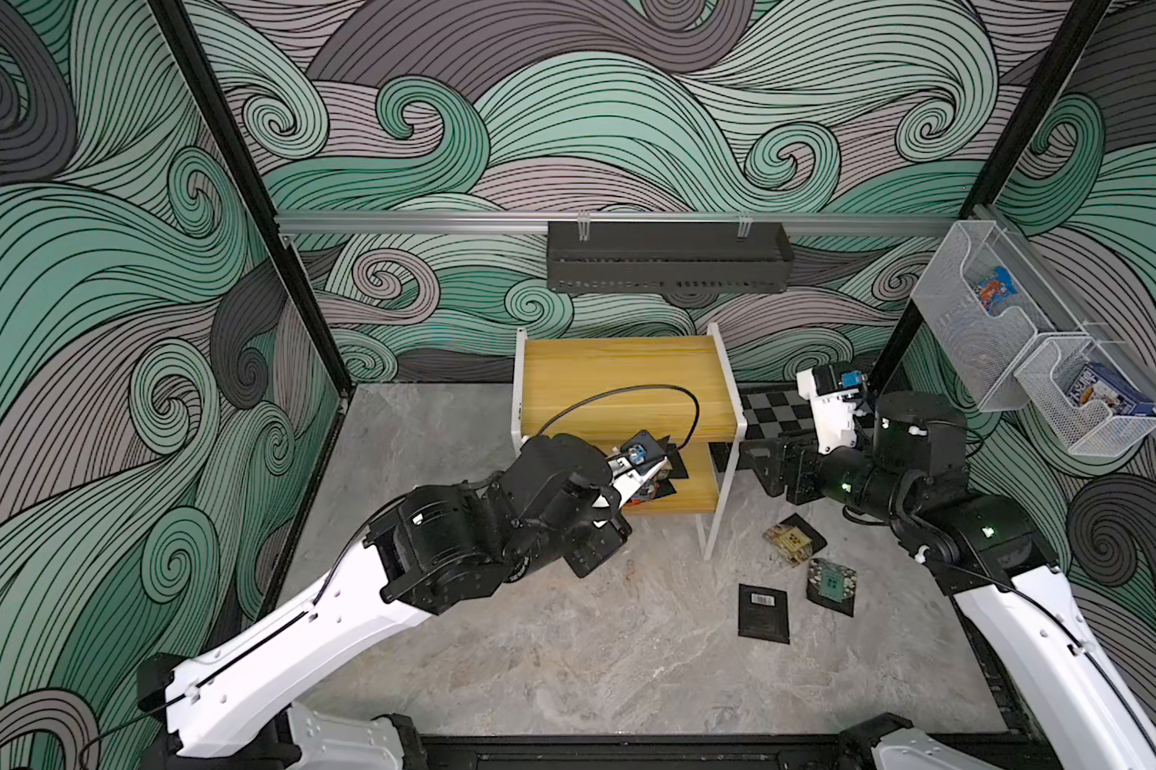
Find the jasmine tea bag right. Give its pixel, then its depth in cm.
(832, 585), 92.9 cm
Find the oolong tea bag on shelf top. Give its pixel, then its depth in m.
(789, 543), 0.976 m
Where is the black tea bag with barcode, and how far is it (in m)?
(763, 612), 0.904 m
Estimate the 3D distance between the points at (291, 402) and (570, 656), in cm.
70.6
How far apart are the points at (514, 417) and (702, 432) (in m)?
0.242
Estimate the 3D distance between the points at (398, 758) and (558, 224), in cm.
81.0
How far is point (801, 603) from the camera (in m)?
0.917
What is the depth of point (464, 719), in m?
0.807
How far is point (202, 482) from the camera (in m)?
0.821
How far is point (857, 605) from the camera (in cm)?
91.5
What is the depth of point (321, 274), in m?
1.077
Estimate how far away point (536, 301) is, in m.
1.137
